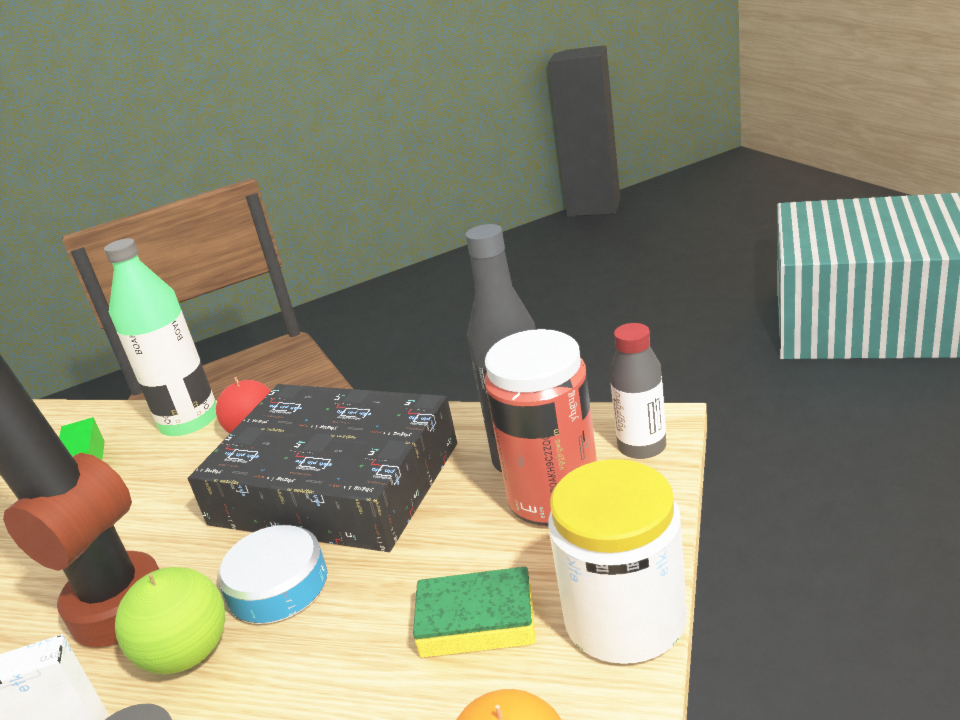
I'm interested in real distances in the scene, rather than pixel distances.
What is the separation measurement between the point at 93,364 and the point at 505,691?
9.691 feet

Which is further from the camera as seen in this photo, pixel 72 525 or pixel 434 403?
pixel 434 403

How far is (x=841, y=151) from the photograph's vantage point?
141.26 inches

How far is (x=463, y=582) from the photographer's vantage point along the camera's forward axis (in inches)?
26.99

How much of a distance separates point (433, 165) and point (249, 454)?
9.028 ft

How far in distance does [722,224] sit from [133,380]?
2264 millimetres

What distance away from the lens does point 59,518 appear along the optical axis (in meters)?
0.666

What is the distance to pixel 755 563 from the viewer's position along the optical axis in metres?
1.920

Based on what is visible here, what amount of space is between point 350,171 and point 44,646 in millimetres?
2841

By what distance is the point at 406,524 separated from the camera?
2.599 ft

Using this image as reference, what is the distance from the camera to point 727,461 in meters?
2.222

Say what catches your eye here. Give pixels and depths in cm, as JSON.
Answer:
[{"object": "bottle", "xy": [637, 394], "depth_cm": 78.4}, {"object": "can", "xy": [272, 574], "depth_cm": 71.6}]

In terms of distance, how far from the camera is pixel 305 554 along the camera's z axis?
73.0 centimetres

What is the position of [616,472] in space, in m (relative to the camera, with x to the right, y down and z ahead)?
(0.094, 0.078, 0.622)

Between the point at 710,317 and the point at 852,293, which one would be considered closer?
the point at 852,293

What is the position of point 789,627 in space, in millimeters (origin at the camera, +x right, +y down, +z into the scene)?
(606, 524, 1762)

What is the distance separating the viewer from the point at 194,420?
38.74 inches

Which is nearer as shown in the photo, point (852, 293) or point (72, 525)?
point (72, 525)
